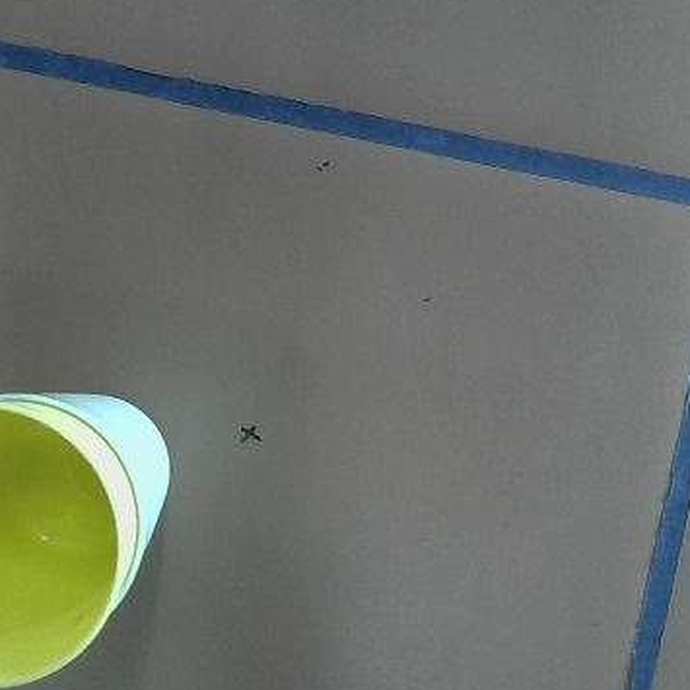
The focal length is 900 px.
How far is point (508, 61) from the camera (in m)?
0.341
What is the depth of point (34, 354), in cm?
34.3
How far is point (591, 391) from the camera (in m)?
0.342
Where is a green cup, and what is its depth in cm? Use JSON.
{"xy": [2, 512], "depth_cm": 32.2}
